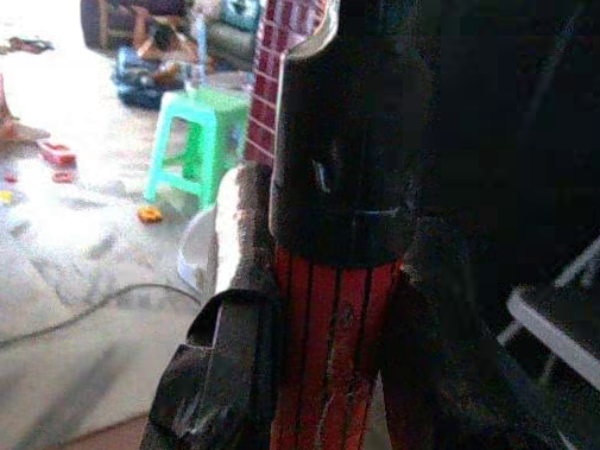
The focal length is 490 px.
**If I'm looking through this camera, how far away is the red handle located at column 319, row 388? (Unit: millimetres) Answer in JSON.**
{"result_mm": 82}

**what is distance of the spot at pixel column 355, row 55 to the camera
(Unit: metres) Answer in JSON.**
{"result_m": 0.062}

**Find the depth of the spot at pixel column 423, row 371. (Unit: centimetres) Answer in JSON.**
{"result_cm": 6.7}

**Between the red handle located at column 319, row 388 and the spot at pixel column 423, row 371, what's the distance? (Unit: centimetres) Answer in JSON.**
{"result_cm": 2.2}

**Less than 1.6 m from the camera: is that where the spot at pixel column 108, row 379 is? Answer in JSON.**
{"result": true}

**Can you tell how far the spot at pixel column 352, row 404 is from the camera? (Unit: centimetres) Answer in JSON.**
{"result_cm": 8.5}

